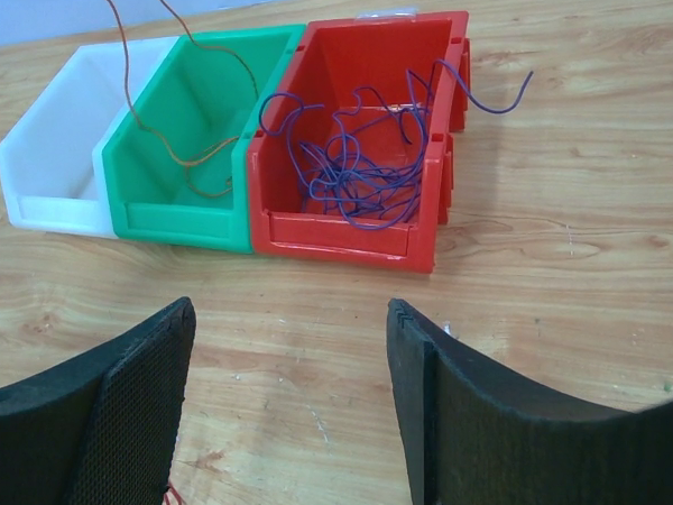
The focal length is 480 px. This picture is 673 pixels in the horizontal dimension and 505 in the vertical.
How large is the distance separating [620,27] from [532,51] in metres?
0.069

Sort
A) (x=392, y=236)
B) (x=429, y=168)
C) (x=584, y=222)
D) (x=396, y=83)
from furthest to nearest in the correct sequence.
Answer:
(x=396, y=83)
(x=584, y=222)
(x=392, y=236)
(x=429, y=168)

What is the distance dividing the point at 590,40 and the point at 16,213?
1.645 ft

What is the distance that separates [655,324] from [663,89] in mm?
190

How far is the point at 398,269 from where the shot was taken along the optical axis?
0.323m

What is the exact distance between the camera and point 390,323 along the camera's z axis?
0.142 m

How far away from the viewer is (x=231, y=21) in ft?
1.855

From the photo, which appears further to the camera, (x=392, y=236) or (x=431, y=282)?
(x=431, y=282)

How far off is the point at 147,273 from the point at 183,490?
0.169 metres

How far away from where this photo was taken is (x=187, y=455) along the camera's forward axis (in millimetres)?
285

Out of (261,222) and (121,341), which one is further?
(261,222)

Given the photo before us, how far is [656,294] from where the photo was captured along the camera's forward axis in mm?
276

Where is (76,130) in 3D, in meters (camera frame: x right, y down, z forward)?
(-0.248, -0.116, 0.444)

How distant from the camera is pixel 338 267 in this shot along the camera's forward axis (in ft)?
1.100

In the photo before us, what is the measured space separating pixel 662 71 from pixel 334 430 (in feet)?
1.144

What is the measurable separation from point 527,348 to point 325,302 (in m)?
0.125

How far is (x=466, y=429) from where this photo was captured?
0.077 meters

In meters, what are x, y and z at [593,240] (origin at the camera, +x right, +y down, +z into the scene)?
(0.157, -0.007, 0.303)

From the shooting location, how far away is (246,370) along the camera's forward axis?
30.7 cm

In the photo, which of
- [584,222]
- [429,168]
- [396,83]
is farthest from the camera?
[396,83]

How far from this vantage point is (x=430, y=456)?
99mm

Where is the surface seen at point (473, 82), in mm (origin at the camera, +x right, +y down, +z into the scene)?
(114, -142, 407)
